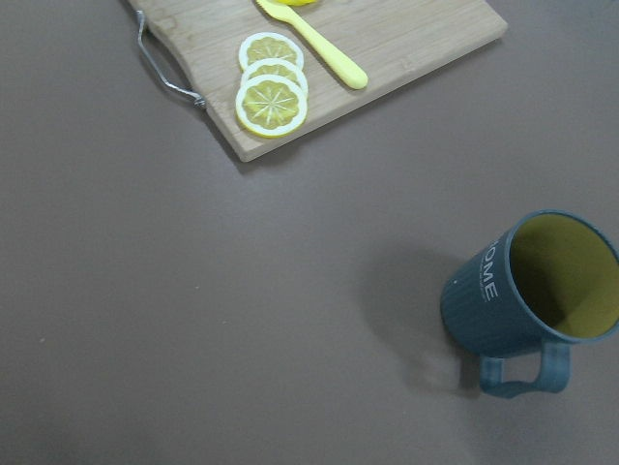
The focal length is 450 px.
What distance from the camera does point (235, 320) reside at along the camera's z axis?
320 millimetres

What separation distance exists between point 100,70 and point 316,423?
33.5 cm

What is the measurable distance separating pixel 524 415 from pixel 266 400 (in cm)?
18.9

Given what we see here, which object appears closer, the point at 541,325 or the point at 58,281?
the point at 541,325

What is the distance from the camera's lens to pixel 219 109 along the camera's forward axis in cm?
36.8

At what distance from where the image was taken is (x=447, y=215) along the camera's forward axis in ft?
1.265

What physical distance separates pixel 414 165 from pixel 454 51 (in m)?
0.137

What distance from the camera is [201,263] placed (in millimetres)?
332

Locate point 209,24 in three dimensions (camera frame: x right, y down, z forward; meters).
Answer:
(-0.090, -0.189, 0.403)

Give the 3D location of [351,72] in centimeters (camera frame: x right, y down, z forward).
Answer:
(3.7, -14.4, 39.8)

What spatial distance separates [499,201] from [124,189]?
0.316 m

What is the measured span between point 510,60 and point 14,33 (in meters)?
0.477

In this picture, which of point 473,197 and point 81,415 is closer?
point 81,415

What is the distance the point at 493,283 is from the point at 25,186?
33.5 centimetres

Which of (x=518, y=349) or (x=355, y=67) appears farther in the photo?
(x=355, y=67)

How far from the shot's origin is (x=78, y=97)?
37.0cm

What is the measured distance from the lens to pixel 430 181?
1.303ft

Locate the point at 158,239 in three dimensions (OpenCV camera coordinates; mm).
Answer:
(-113, 3, 334)

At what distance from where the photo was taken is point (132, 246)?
1.077 feet

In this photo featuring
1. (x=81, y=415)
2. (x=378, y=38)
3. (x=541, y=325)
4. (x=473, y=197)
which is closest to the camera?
(x=541, y=325)

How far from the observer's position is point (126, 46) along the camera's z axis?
1.309 ft

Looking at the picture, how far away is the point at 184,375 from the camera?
299mm

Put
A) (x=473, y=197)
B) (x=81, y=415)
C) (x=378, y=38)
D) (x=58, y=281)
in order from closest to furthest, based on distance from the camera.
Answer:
(x=81, y=415) < (x=58, y=281) < (x=473, y=197) < (x=378, y=38)
